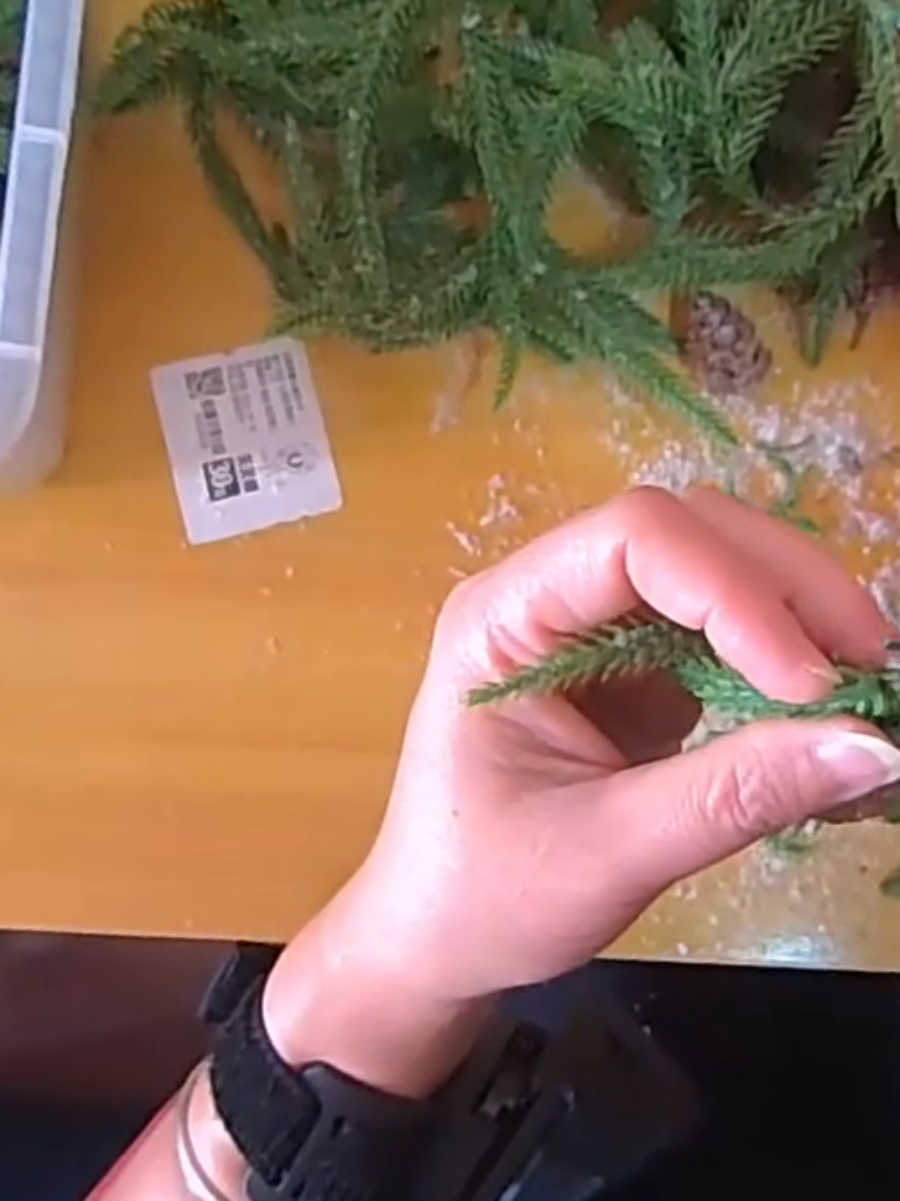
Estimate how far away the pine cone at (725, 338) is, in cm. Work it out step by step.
Edges: (725, 297), (725, 396)
Actual size ≈ 3.2 cm
Size in pixels = 396 − 297 = 99 px
Focal length ≈ 1090 px
Distance = focal length × actual size ÷ size in pixels = 1090 × 3.2 ÷ 99 = 35.2 cm
